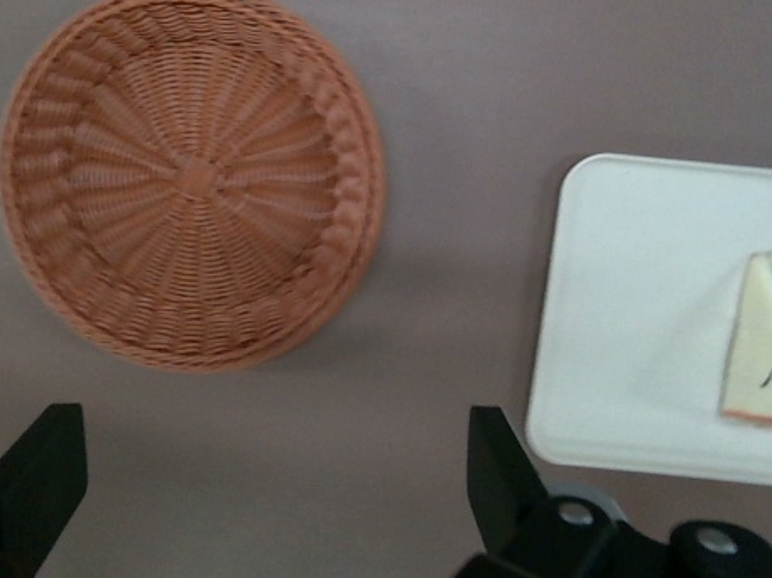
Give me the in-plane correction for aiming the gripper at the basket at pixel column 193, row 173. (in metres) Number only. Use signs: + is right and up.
-0.097, +0.015
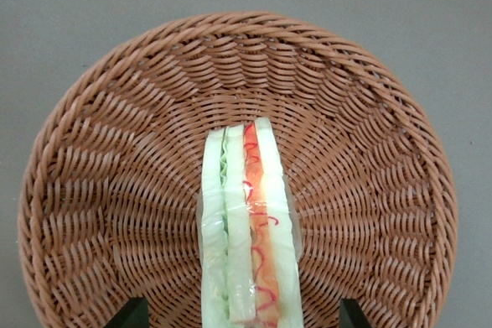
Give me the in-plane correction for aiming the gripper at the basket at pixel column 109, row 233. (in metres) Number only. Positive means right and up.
-0.116, +0.009
